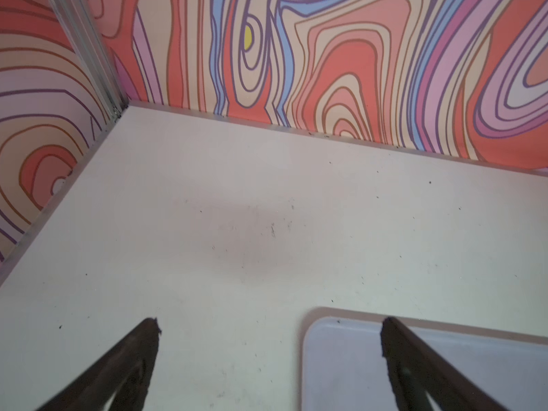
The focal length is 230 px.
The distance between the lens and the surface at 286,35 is 365 mm.
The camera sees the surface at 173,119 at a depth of 433 mm.
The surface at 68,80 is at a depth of 370 mm.
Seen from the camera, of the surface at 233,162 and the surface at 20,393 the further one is the surface at 233,162.
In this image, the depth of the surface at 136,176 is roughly 359 mm.
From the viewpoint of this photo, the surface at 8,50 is 284 mm away.
